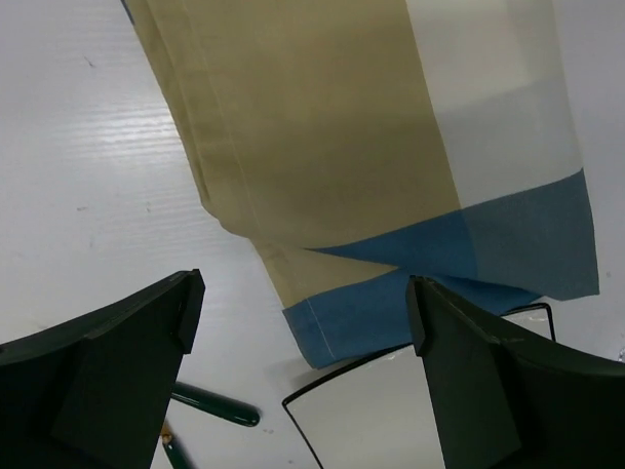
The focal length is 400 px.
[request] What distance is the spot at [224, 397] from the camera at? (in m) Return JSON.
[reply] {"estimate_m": 0.337}
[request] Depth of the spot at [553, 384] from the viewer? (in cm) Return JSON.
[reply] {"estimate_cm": 6.0}
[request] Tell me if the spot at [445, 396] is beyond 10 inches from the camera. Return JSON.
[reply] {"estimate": false}
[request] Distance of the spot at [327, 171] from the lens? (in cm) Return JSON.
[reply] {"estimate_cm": 27.1}
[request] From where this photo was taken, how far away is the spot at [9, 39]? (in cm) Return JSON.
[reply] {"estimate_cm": 24.9}
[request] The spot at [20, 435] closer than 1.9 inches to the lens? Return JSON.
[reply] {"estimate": false}
